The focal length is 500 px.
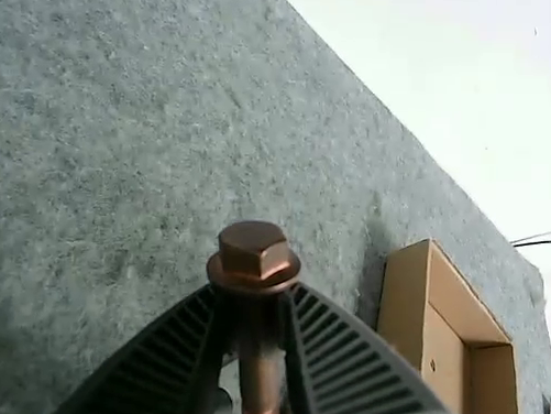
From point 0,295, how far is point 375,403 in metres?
0.15

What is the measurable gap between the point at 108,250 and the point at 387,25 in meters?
0.36

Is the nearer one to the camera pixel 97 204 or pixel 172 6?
pixel 97 204

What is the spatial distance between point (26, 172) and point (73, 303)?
2.28 inches

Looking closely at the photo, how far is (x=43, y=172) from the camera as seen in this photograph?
0.21 metres

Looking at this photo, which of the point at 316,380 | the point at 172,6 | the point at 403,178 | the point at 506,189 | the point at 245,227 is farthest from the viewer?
the point at 506,189

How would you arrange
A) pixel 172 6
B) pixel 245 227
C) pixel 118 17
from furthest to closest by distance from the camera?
pixel 172 6, pixel 118 17, pixel 245 227

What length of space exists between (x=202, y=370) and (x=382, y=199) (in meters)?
0.37

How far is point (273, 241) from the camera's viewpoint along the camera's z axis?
0.12 m

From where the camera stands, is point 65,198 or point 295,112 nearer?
point 65,198

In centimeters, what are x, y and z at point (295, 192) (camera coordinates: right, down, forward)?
(1.4, -1.0, 34.9)

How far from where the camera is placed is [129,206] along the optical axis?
238 millimetres

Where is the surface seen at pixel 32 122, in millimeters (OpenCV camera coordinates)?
(-106, -37, 216)

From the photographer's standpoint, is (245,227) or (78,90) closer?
(245,227)

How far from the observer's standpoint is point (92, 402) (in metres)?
0.09

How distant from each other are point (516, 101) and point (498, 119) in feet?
0.09

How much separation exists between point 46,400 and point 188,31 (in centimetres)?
23.7

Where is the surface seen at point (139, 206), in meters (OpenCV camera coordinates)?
(-0.067, 0.000, 0.242)

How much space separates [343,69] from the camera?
488 millimetres

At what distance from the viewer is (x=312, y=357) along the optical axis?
9.5 centimetres

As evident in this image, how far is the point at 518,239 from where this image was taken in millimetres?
714

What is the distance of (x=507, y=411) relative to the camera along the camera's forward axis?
410 millimetres

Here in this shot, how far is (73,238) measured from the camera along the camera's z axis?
0.688 ft
